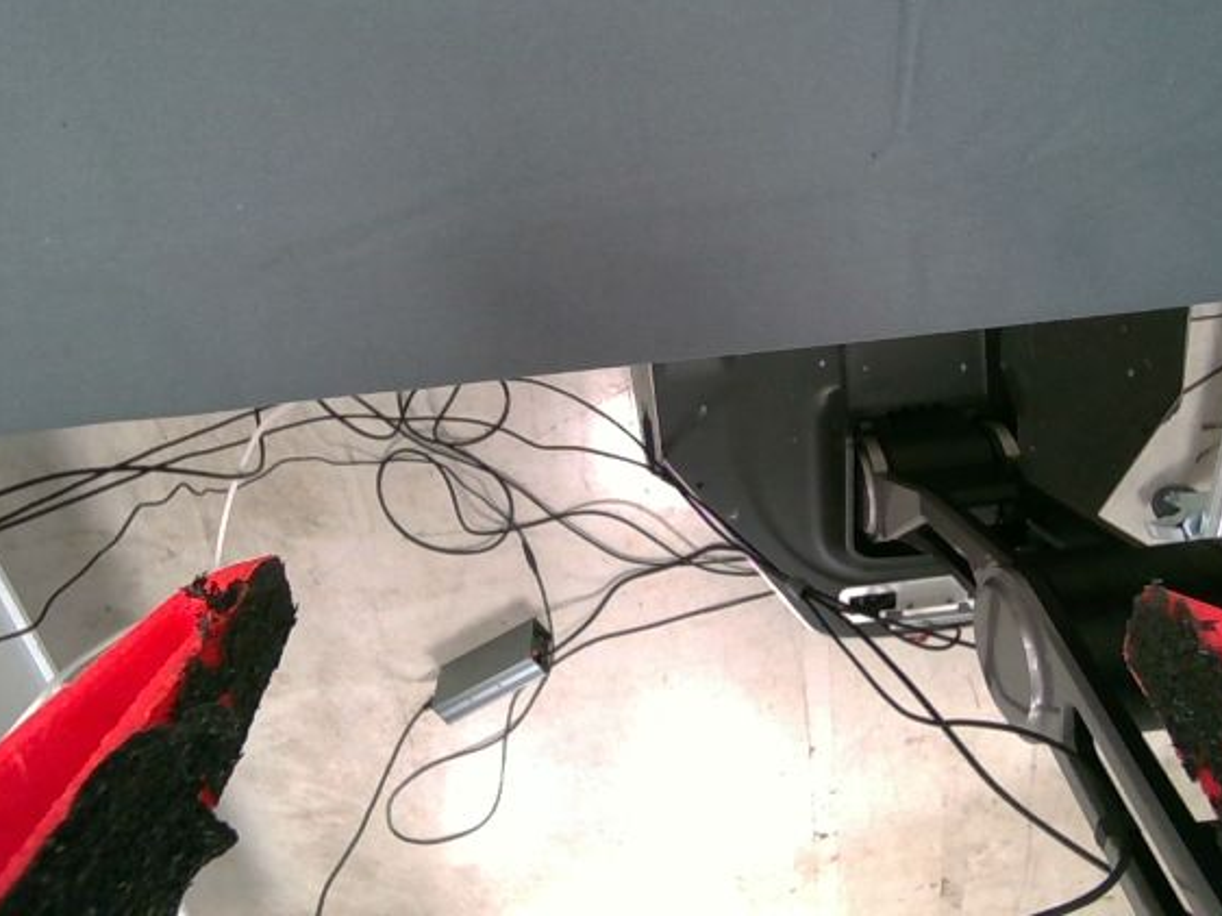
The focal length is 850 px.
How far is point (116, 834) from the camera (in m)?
0.06
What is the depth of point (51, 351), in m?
0.29
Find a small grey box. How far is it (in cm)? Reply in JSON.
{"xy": [492, 671], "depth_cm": 135.9}
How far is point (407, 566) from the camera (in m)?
1.32
